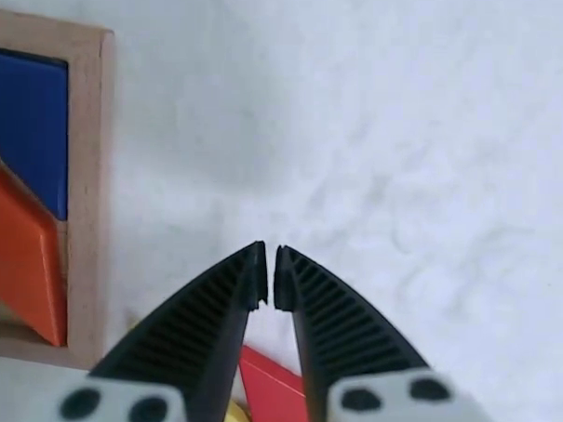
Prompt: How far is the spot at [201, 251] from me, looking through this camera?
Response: 0.15 m

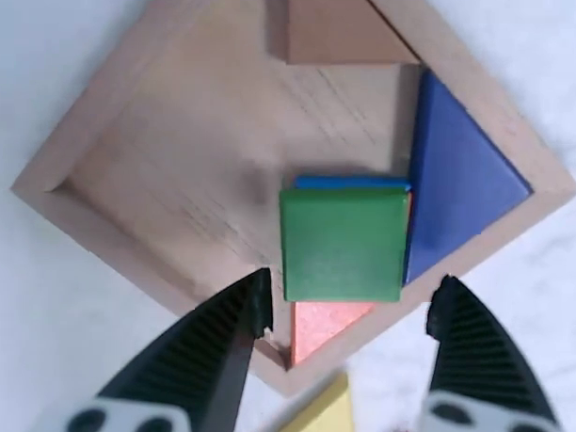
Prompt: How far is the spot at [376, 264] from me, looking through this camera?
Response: 0.12 m

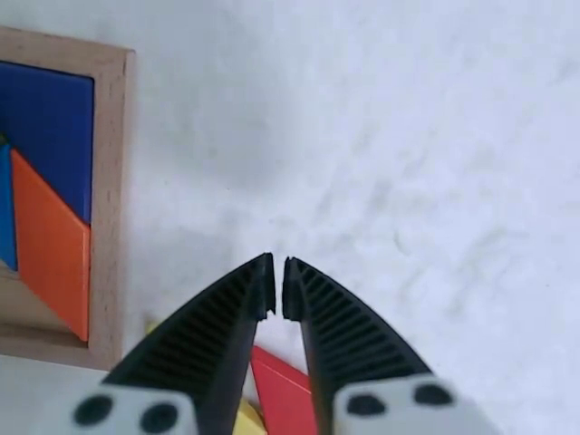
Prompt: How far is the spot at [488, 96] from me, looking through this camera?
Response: 0.13 m

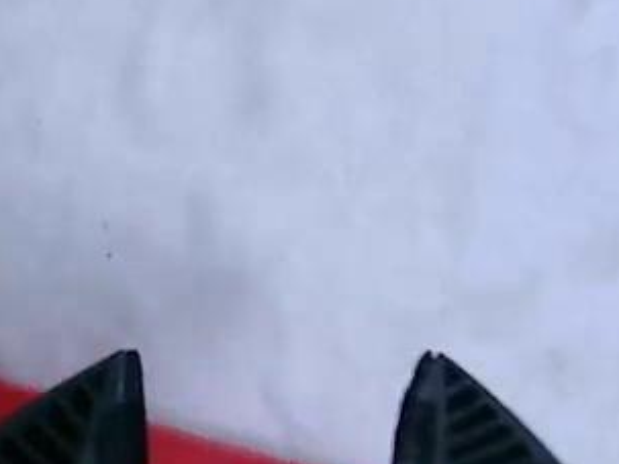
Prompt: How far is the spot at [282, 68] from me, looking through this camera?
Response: 0.17 m

